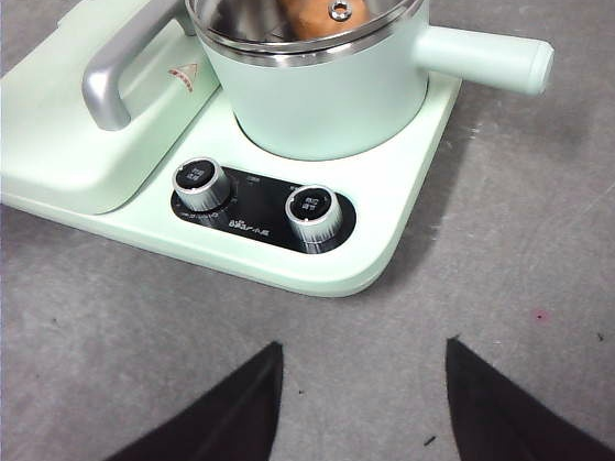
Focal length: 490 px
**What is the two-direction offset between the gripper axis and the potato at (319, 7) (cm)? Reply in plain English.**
The in-plane displacement from the gripper axis to the potato at (319, 7) amounts to 2.7 centimeters left and 9.5 centimeters up.

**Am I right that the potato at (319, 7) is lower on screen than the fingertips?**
No.

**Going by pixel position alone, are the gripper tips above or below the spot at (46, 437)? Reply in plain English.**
In the picture, the gripper tips are above the spot at (46, 437).

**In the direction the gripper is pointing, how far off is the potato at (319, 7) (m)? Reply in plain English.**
The potato at (319, 7) lies ahead of the gripper tips, along the gripper axis, by 0.244 meters.

